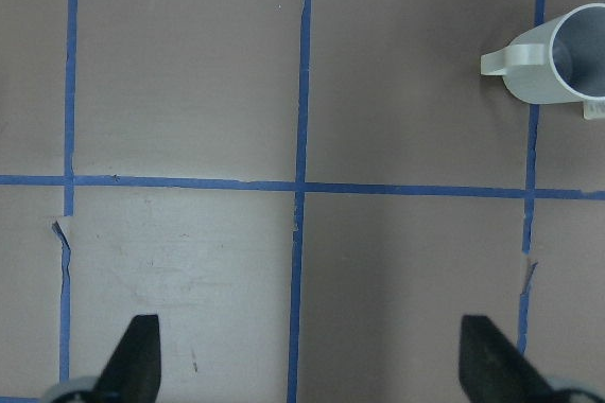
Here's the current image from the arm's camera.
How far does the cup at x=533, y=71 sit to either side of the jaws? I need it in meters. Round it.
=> right 0.23 meters
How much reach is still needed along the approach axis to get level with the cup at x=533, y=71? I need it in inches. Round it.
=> approximately 12 inches
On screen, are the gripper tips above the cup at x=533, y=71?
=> no
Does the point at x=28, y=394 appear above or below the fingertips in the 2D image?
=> below
